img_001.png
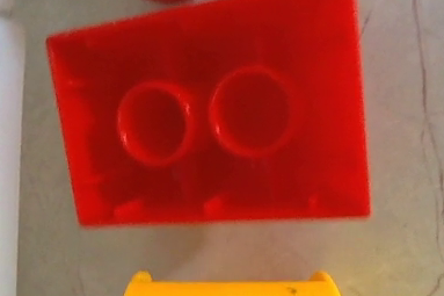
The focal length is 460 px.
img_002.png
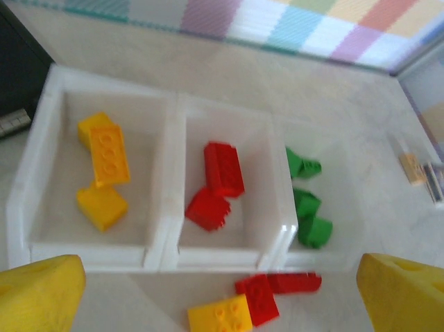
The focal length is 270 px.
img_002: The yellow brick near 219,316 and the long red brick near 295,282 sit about 10.2 cm from each other.
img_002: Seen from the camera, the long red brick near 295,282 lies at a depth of 30.6 cm.
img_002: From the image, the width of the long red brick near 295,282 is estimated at 2.1 cm.
